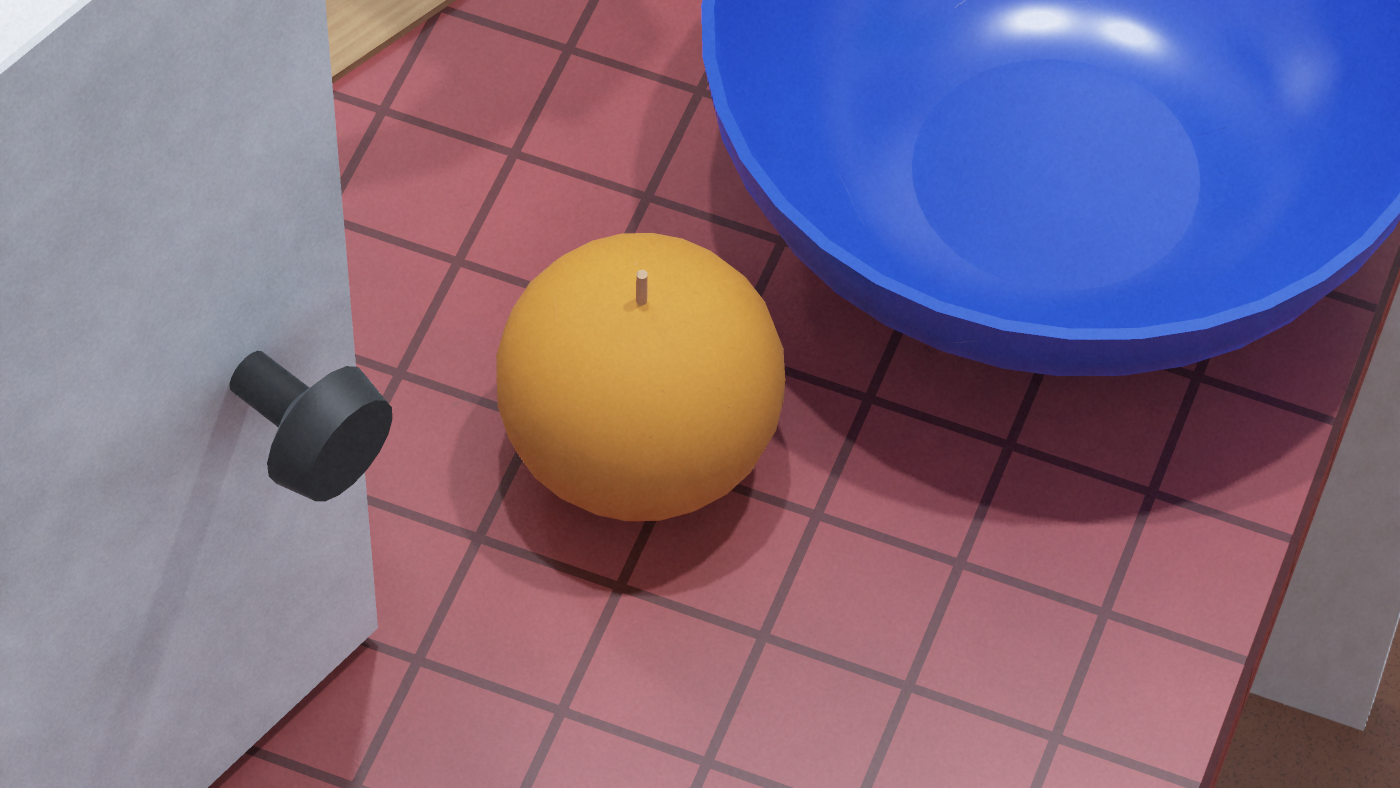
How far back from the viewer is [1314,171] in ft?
3.38

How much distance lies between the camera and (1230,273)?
1021mm

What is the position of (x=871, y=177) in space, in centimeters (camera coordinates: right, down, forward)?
(4.2, -5.3, 103.8)

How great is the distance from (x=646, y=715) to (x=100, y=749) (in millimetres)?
135

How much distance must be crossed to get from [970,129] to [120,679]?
0.28 meters

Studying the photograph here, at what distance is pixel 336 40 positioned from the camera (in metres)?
1.06

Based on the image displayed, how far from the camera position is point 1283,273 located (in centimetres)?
100.9

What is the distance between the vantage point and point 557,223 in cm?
103.5

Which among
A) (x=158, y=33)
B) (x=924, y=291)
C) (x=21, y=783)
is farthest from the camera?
(x=924, y=291)

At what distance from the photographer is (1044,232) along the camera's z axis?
1.03 m

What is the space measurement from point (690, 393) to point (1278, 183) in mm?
176

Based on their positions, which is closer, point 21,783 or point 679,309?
point 21,783

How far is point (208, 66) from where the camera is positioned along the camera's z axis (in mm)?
758

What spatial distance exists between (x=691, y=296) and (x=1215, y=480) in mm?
138

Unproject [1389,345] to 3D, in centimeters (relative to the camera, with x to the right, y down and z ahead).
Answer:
(29.0, -2.0, 179.6)

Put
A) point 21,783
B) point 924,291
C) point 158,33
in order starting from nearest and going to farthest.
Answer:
point 158,33
point 21,783
point 924,291

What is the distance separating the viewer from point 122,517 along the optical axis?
2.733 ft

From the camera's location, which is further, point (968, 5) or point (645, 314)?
point (968, 5)

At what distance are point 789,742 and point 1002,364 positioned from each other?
98mm

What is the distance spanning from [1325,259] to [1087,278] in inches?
2.32

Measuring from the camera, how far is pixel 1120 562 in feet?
3.23

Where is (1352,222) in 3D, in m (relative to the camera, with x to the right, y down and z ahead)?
(0.154, -0.040, 1.005)

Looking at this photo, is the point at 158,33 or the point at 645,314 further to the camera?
the point at 645,314
